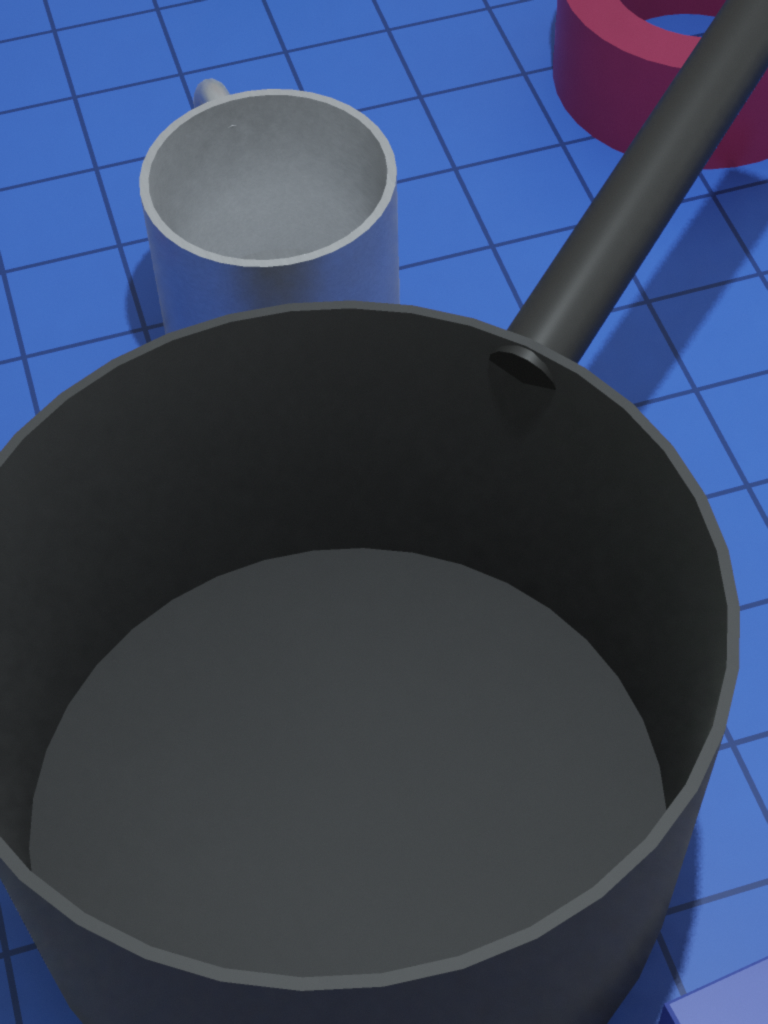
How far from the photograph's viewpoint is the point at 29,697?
1.696ft

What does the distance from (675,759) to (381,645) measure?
103 mm

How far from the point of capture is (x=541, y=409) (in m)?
0.498

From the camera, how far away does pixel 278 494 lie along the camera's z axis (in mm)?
554

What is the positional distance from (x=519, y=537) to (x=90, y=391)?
0.476 ft

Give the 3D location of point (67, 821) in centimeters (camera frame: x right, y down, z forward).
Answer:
(-9.4, 9.1, 52.4)

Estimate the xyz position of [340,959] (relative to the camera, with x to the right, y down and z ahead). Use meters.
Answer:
(-0.012, 0.125, 0.497)

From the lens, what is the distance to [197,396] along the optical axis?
508mm

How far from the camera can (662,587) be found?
49.1 centimetres

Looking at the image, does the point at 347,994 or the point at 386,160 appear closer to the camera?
the point at 347,994

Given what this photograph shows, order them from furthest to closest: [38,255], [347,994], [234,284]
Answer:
1. [38,255]
2. [234,284]
3. [347,994]

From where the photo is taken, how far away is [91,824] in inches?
20.61

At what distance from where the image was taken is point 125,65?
0.734 meters

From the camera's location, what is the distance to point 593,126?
698mm

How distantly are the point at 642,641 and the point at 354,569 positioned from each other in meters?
0.104

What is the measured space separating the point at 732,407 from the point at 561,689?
0.437ft

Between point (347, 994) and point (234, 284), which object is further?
point (234, 284)
